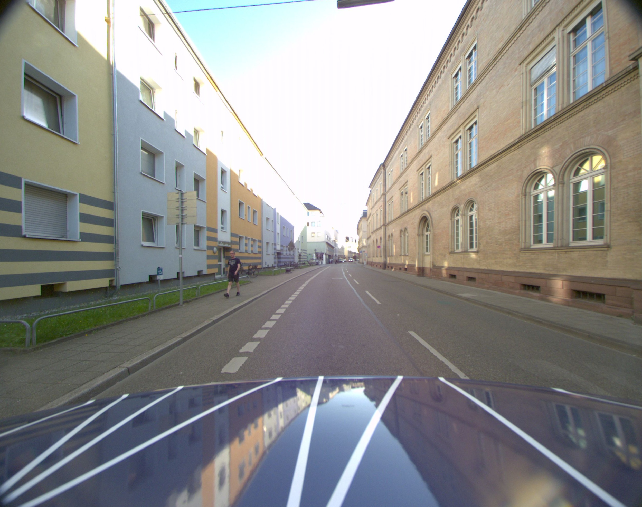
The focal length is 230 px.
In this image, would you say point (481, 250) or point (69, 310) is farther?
point (481, 250)

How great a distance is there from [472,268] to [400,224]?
43.8 feet

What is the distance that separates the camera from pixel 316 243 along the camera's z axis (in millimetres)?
66461

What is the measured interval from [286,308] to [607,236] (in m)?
8.95

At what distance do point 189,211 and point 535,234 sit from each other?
1183cm

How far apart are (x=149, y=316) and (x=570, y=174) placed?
12.7 m

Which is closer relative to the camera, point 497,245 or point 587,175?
point 587,175

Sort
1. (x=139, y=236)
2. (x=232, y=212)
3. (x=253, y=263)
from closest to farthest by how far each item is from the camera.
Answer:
(x=139, y=236) → (x=232, y=212) → (x=253, y=263)

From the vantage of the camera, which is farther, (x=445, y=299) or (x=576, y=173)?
(x=445, y=299)

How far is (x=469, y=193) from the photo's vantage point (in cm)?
1220

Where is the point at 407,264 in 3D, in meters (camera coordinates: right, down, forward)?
(8.29, 1.09, 22.32)

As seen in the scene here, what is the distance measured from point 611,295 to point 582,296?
0.86 meters

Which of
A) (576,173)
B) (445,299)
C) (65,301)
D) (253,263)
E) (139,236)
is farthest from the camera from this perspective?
(253,263)

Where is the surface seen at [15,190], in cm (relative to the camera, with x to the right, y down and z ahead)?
(-693, -143, 536)

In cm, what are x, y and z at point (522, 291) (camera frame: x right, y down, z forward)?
(750, 142, 863)

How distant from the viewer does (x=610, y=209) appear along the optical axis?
5957 millimetres

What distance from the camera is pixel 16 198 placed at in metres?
5.35

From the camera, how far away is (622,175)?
5727 millimetres

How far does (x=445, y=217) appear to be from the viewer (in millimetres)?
14766

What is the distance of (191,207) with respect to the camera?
23.2ft

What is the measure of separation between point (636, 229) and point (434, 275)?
10.9 meters

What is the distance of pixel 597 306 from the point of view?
20.5 ft

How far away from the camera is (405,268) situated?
2283cm
